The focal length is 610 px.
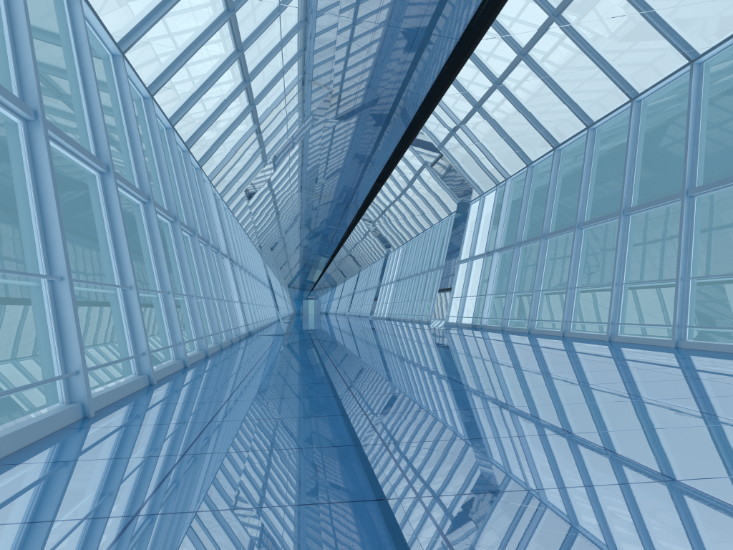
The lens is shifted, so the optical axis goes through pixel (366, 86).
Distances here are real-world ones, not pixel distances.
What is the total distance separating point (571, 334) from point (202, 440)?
10.6m

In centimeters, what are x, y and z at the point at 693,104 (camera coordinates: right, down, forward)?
(545, 31, 1011)

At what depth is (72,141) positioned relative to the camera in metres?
5.77

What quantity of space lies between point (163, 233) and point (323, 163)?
402 inches

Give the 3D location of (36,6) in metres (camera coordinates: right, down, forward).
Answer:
(-19.11, -4.58, 35.06)

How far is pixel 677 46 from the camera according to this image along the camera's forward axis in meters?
9.28

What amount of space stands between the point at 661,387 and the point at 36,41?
117 ft

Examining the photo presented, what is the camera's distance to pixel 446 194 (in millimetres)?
19829

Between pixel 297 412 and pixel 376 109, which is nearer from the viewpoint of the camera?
pixel 297 412

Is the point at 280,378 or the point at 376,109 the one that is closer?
the point at 280,378

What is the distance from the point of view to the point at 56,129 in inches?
212

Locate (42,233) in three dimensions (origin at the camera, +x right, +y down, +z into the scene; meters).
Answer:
(-2.47, 1.12, 4.62)

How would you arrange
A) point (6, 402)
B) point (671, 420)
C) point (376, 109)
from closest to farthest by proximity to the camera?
1. point (671, 420)
2. point (376, 109)
3. point (6, 402)

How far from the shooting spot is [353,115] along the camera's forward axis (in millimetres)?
10321

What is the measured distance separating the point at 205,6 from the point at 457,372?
5030 mm

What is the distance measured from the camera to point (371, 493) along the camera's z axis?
2302 millimetres

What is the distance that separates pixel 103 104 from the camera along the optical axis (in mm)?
28627

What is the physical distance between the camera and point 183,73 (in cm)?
974

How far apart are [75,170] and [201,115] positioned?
1725cm

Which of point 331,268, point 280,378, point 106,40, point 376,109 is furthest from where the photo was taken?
point 331,268

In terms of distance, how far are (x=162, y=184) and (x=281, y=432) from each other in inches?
310

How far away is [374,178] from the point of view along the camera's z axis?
1455cm

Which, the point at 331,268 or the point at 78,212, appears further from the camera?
the point at 331,268
